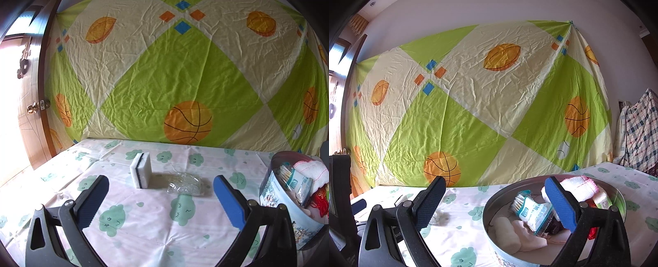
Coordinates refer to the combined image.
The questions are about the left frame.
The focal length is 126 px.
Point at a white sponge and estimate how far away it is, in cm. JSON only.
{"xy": [141, 170], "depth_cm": 22.2}
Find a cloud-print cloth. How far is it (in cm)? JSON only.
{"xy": [144, 226], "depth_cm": 15.8}
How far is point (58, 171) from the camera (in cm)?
27.1
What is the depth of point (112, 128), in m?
0.44
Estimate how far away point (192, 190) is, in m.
0.21
